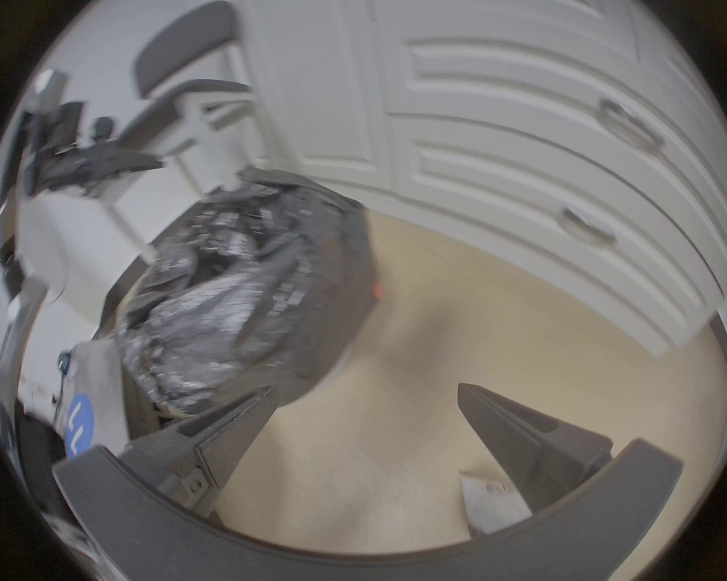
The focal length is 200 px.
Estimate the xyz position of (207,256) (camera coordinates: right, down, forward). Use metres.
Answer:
(-0.201, -0.045, 0.210)

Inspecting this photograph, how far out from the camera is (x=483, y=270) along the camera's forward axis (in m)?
0.378

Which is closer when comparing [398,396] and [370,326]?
[398,396]

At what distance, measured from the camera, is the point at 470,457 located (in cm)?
20.1

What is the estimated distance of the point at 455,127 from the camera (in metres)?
0.249

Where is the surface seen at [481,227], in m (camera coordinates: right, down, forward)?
(0.251, -0.136, 0.366)

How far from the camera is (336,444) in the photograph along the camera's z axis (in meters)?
0.244

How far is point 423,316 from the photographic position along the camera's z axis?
34.7 centimetres

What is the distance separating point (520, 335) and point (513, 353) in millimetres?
39

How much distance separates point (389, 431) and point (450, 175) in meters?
0.452

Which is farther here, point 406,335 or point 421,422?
point 406,335

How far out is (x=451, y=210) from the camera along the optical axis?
0.383 metres

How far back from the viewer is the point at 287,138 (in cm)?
51.6

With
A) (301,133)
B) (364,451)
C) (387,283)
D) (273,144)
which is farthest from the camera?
(273,144)

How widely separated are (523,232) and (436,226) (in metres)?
0.200

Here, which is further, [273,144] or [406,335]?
[273,144]

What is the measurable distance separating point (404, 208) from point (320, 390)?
17.73 inches

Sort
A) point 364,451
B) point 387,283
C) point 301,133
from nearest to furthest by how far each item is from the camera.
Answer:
point 364,451 → point 387,283 → point 301,133

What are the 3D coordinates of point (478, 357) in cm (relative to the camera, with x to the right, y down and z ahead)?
(18.9, 10.9, 28.4)

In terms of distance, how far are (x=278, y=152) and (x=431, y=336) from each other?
792 mm

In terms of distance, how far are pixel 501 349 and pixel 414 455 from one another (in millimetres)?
218

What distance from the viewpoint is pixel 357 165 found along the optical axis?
1.483 feet

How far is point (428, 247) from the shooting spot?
44.0 centimetres
